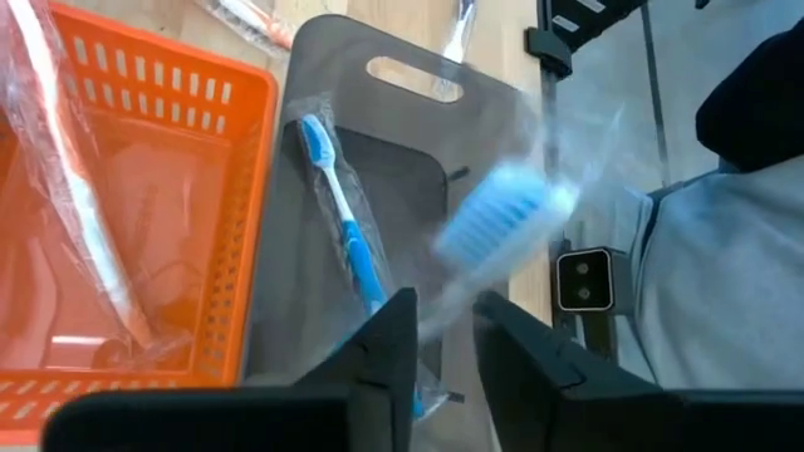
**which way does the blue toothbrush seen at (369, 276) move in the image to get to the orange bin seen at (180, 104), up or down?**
Up

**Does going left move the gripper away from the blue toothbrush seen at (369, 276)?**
No

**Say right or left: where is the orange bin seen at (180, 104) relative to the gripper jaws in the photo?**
Left

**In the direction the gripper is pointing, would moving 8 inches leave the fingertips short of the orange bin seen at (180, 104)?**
No

